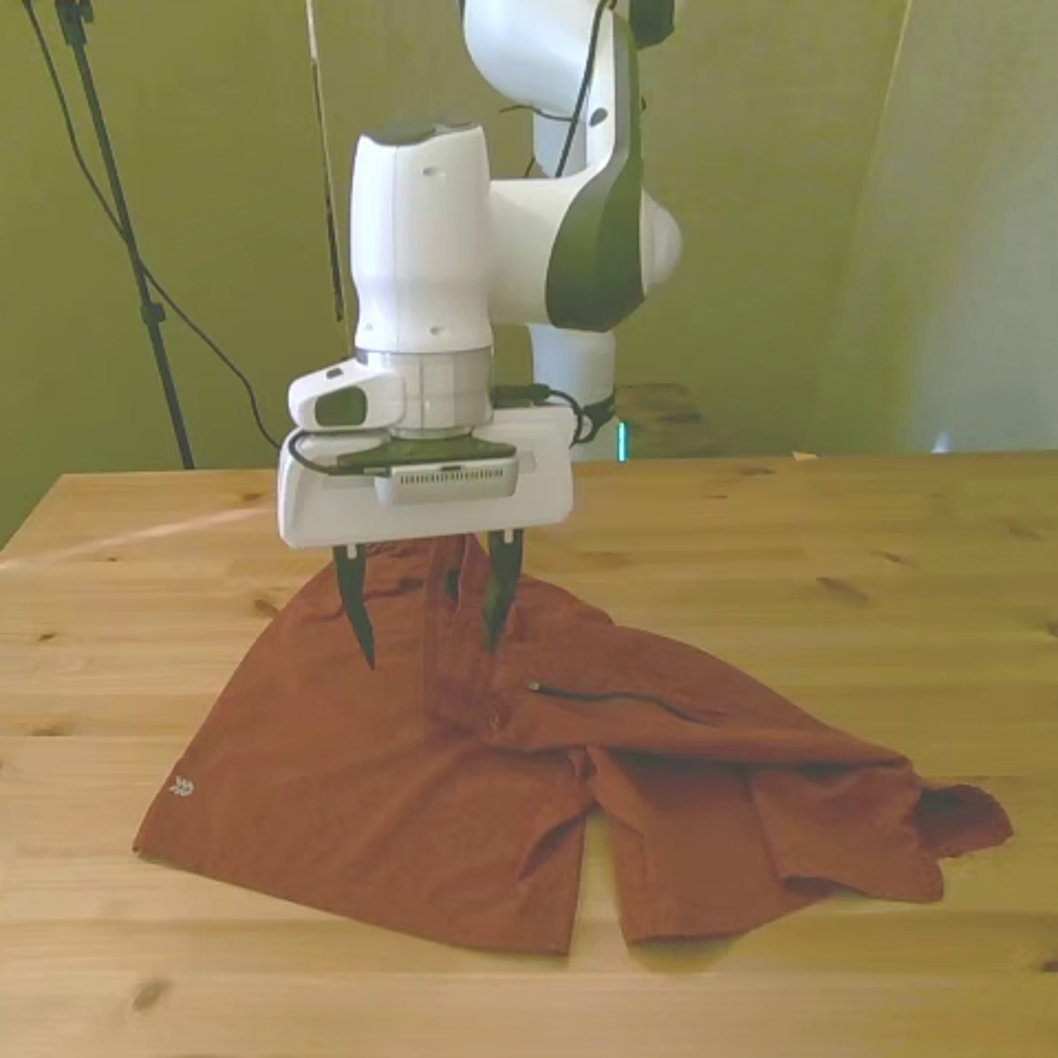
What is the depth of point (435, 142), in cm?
47.5
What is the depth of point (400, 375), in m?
0.512
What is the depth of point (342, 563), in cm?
57.4
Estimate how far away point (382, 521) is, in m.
0.562
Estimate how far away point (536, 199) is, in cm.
54.8
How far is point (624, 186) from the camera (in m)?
0.540
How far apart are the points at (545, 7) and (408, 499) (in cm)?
37.3
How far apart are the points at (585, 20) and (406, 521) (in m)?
0.380
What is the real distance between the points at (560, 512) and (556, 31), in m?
0.347
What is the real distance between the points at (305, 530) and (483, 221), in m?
0.217
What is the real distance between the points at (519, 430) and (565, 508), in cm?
6.6
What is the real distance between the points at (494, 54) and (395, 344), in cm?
30.4
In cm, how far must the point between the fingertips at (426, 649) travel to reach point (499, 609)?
6.1
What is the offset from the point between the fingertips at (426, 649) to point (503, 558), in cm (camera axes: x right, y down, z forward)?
5.4, -6.6, -2.4
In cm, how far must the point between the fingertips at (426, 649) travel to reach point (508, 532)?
10.6
